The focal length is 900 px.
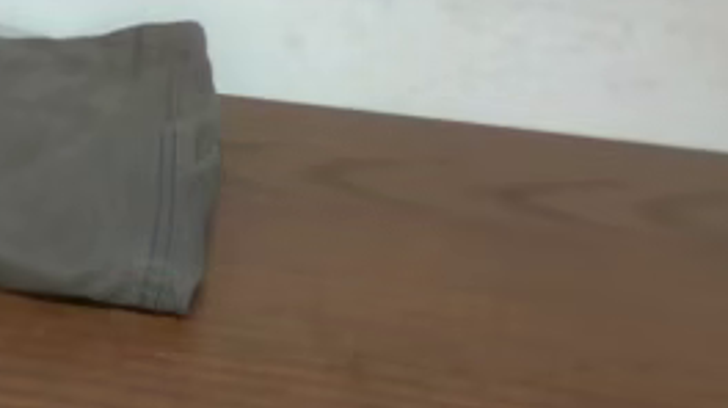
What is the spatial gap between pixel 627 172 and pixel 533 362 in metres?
0.237

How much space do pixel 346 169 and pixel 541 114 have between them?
167 mm

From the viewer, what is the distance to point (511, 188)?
55.9 centimetres

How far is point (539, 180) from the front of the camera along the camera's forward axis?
57.7 centimetres

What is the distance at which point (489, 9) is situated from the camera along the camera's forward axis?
596mm

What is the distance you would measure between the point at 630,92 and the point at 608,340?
25.0cm

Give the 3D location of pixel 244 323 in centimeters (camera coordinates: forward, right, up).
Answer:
(39.6, -5.4, -5.4)

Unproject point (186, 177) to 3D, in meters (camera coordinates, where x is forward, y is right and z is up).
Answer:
(0.436, -0.088, 0.013)

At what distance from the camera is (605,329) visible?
1.457 feet

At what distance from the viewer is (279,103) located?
0.614 meters

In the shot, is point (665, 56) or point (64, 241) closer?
point (64, 241)

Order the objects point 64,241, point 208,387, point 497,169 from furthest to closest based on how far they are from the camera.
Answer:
point 497,169 → point 64,241 → point 208,387

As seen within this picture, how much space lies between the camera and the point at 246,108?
0.596 metres

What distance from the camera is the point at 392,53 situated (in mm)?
604

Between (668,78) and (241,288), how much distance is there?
0.359m

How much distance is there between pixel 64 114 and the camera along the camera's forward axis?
0.474m

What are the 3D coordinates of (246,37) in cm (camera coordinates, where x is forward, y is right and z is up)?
(58.9, -7.8, 11.0)

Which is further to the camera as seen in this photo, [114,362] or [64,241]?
[64,241]

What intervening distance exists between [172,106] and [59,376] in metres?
0.189

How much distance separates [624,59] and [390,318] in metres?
0.297

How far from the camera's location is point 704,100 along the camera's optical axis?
0.642m

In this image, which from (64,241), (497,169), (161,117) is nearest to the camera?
(64,241)

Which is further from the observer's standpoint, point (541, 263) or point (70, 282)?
point (541, 263)
